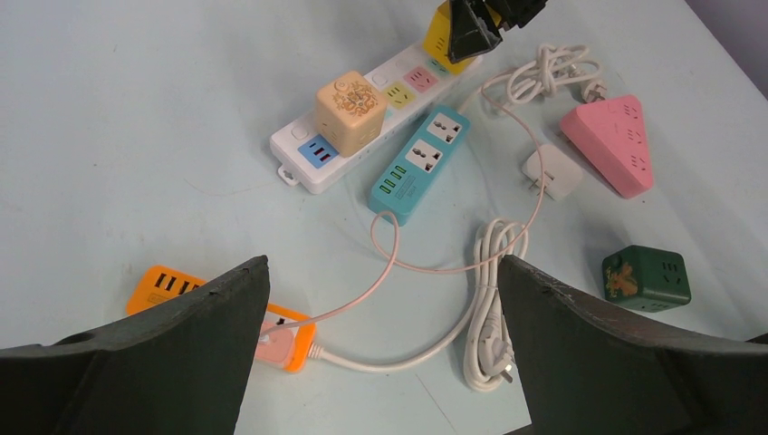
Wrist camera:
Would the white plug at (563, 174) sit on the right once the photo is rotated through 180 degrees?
no
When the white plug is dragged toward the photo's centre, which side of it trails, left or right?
right
